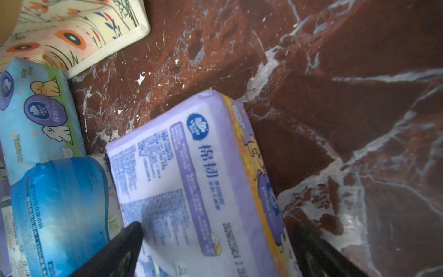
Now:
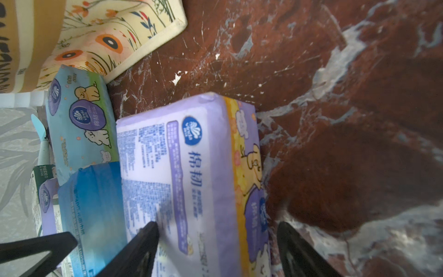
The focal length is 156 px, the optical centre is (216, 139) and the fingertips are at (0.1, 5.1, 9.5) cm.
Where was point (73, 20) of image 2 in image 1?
[30, 15]
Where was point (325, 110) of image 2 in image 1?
[255, 109]
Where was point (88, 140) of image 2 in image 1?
[47, 136]
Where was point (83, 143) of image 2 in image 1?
[40, 139]
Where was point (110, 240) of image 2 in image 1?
[72, 231]
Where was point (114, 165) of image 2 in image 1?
[77, 160]
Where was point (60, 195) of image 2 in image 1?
[13, 194]
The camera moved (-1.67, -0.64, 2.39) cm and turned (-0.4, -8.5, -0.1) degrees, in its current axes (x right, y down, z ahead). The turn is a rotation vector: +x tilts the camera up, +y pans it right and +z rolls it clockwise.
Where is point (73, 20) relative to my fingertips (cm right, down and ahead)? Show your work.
Same point in image 1: (30, 15)
Lens distortion: small
Without the rotation = (30, 15) rotated by (0.4, 8.5, 0.1) degrees = (77, 31)
Shift in y = 31 - 20 = 11 px
Pixels from centre = 31 - 139 = -108 px
Depth = (focal length · move down - pixels from centre · move ahead) / shift = (156 · (-0.64) - (-108) · 2.39) / 11 = (-99.84 - (-258.12)) / 11 = 158.28 / 11 = 14.4 cm
Right of the camera ≈ -13.2 cm
Down from the camera ≈ -10.3 cm
Offset = (right, down, depth) - fingertips = (-13.2, -10.3, 14.4) - (0.1, 5.1, 9.5) = (-13.3, -15.4, 4.9) cm
Between the fingers? no
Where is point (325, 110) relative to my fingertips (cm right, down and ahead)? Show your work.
Same point in image 1: (255, 109)
Lens distortion: small
Without the rotation = (255, 109) rotated by (0.4, 8.5, 0.1) degrees = (281, 106)
Shift in x = 281 - 325 = -44 px
Pixels from centre = 281 - 216 = 65 px
Depth = (focal length · move right - pixels from centre · move ahead) / shift = (156 · (-1.67) - 65 · 2.39) / (-44) = (-260.52 - 155.35) / (-44) = -415.87 / (-44) = 9.5 cm
Right of the camera = (x - centre x) · depth / focal length = (325 - 216) · 9.5 / 156 = 6.6 cm
Down from the camera = (y - centre y) · depth / focal length = (110 - 139) · 9.5 / 156 = -1.8 cm
Offset = (right, down, depth) - fingertips = (6.6, -1.8, 9.5) - (0.1, 5.1, 9.5) = (6.5, -6.9, 0.0) cm
Between the fingers? no
